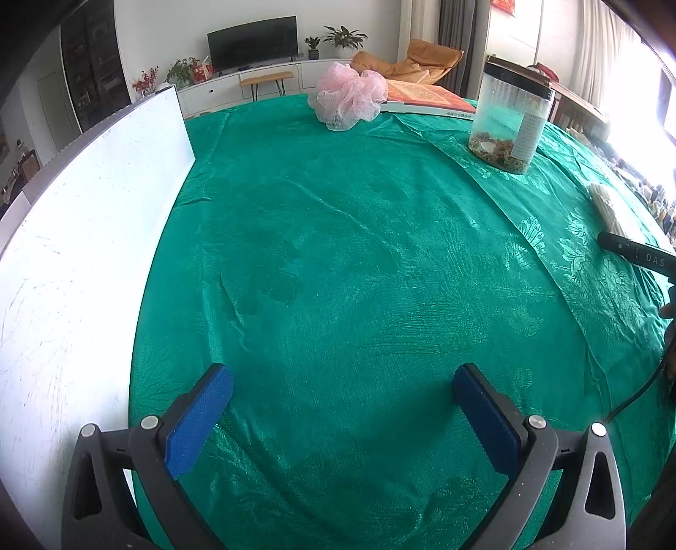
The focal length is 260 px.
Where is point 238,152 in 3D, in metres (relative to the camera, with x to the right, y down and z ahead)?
(-0.112, -0.149, 0.237)

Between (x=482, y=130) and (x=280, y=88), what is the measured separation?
8.253ft

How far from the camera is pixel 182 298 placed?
0.440ft

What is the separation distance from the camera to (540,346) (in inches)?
4.55

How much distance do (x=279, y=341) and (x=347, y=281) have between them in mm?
48

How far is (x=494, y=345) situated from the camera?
11.8 centimetres

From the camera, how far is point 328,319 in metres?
0.13

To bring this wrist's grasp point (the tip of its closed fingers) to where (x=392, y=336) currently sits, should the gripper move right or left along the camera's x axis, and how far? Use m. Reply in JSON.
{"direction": "right", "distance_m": 0.024}

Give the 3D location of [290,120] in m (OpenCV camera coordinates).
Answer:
(-0.070, -0.227, 0.290)

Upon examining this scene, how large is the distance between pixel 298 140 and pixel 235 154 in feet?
0.23

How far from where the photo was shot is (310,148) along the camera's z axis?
23.3 centimetres

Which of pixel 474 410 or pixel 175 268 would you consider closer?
pixel 474 410

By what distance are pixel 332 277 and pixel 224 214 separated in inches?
4.03

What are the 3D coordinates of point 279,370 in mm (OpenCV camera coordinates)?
(-29, 36, 112)

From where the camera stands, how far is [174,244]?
0.16m

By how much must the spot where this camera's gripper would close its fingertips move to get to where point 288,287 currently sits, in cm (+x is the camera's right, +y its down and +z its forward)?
(-2.9, -3.6, 0.7)

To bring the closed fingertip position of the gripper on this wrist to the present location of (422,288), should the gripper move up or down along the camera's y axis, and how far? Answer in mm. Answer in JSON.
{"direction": "up", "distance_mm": 36}

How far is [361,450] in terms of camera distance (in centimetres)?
9.2

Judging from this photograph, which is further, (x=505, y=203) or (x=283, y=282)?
(x=505, y=203)

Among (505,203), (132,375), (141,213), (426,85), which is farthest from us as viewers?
(426,85)

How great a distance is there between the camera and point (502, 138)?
0.20 m

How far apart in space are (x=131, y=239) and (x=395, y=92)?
401 mm

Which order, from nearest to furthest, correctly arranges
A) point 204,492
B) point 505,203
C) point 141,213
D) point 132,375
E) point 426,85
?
point 204,492, point 132,375, point 141,213, point 505,203, point 426,85

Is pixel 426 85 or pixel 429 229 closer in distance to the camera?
pixel 429 229

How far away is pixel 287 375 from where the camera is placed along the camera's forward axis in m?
0.11

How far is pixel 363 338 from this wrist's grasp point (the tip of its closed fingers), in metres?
0.02

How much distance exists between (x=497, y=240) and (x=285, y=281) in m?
0.15
